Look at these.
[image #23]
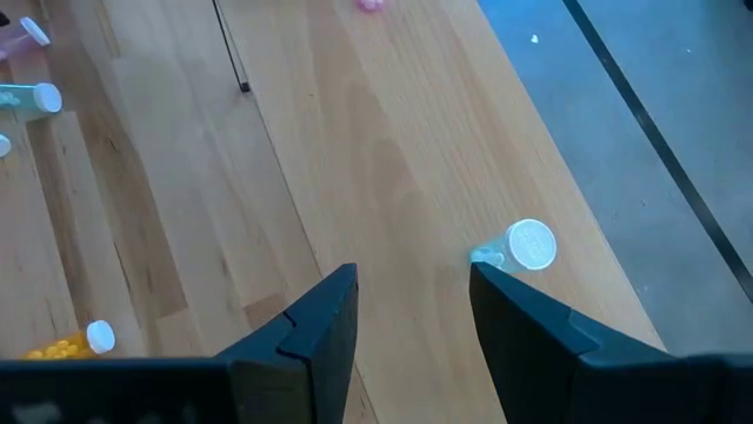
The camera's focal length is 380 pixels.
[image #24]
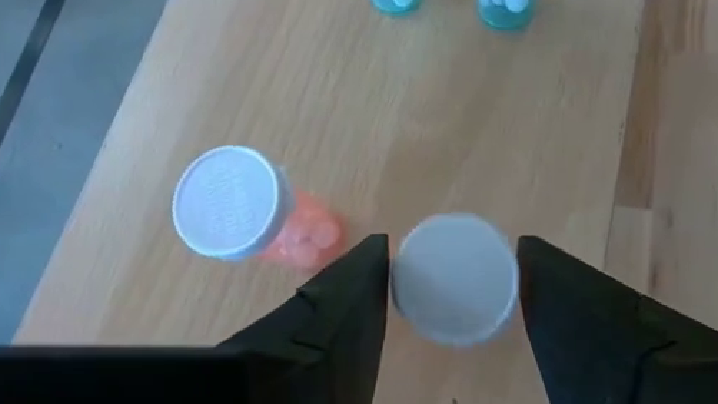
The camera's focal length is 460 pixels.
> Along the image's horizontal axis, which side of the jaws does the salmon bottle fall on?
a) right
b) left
b) left
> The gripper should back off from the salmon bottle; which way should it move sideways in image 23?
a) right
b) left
a) right
